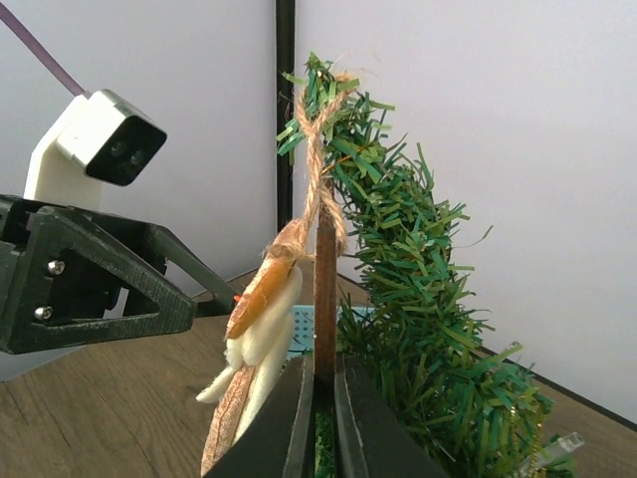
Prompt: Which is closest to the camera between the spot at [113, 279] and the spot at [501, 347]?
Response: the spot at [113, 279]

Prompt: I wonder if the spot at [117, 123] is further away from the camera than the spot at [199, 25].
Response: no

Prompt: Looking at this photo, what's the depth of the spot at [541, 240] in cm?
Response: 61.0 centimeters

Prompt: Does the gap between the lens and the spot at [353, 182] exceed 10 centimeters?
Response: yes

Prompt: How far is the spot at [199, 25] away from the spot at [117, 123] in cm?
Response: 61.2 centimeters

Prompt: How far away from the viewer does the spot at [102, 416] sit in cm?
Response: 55.2 centimeters

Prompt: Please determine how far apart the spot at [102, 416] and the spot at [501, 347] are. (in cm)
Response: 67.2 centimeters

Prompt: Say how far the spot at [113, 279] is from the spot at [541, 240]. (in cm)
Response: 61.0 centimeters

